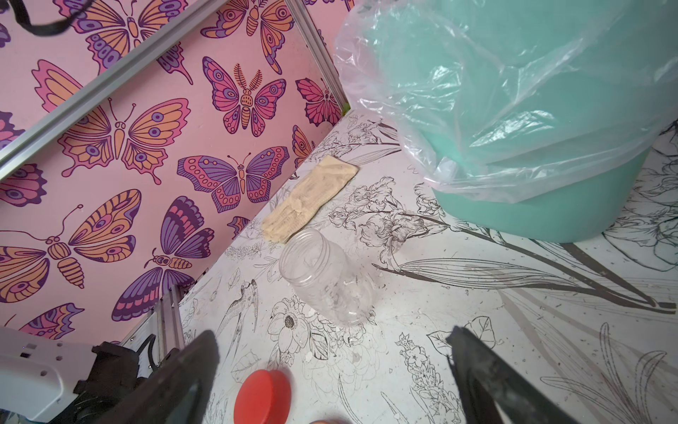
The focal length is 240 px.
With sorted(objs, key=lambda o: -o.x), would the teal bin @ [573, 212] appear before or after a detection at the image's centre column?
before

In standard image coordinates, is the x value of the teal bin @ [573, 212] less than half the image width?
no

